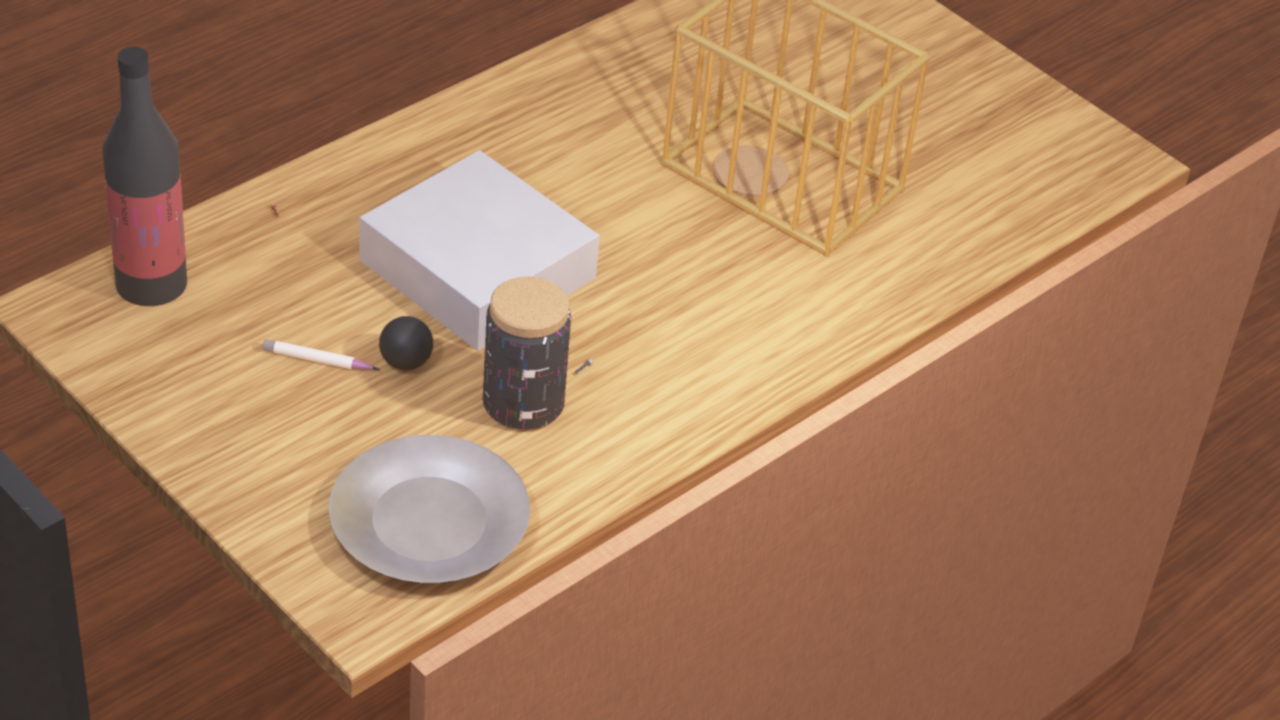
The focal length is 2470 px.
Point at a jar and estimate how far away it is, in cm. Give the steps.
Position in the image: (526, 352)
Edge pixels: (522, 428), (530, 276)
Apparent span = √((530 − 522)² + (428 − 276)²) = 152 px
Physical span ≈ 15.9 cm
Distance from the camera = focal length × physical span ÷ apparent span = 2470 × 15.9 ÷ 152 = 258.4 cm
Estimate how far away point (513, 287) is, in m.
2.462
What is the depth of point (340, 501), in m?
2.409
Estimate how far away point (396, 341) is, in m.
2.533
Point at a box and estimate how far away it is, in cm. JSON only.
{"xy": [473, 242], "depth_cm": 262.9}
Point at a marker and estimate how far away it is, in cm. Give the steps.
Position in the image: (315, 355)
Edge pixels: (263, 344), (379, 369)
Apparent span = √((379 − 263)² + (369 − 344)²) = 119 px
Physical span ≈ 12.5 cm
Distance from the camera = focal length × physical span ÷ apparent span = 2470 × 12.5 ÷ 119 = 259.5 cm
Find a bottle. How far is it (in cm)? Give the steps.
Position in the image: (143, 192)
Edge pixels: (105, 180), (179, 173)
Apparent span = √((179 − 105)² + (180 − 173)²) = 74 px
Physical span ≈ 7.5 cm
Distance from the camera = focal length × physical span ÷ apparent span = 2470 × 7.5 ÷ 74 = 250.3 cm
